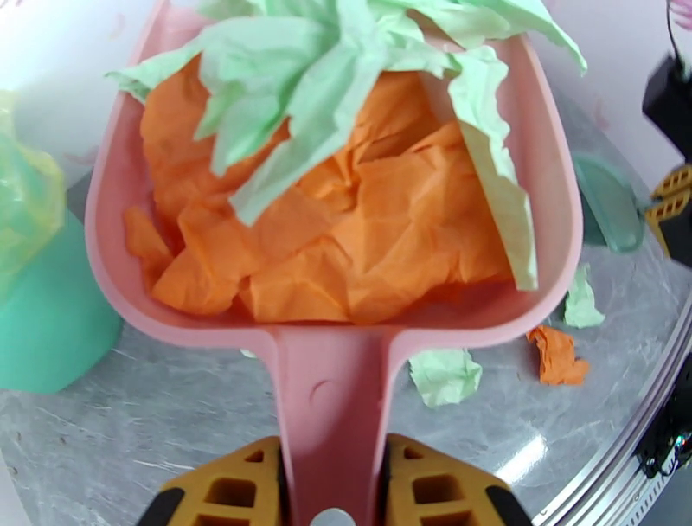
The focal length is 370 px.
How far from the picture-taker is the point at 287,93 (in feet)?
0.259

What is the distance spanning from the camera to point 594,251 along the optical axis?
37.9cm

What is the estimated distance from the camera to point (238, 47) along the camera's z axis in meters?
0.076

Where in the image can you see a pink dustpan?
(331, 388)

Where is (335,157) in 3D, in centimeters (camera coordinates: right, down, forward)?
(-0.1, -2.6, 8.2)

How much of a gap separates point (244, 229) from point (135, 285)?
3.5 centimetres

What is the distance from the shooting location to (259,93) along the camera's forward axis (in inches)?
3.07

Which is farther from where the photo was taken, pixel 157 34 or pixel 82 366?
pixel 82 366

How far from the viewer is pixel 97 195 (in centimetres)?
8.1

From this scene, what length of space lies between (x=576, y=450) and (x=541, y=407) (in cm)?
7.8

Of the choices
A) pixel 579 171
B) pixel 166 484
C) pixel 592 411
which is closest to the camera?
pixel 166 484

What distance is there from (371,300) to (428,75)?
0.061m

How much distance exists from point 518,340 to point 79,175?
2.084 feet

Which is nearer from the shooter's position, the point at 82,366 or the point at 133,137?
the point at 133,137

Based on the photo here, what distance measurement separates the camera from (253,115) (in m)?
0.078

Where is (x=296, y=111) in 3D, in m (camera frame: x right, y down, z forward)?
(-0.010, -0.037, 0.078)

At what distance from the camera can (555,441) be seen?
301mm

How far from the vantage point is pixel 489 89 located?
0.083m
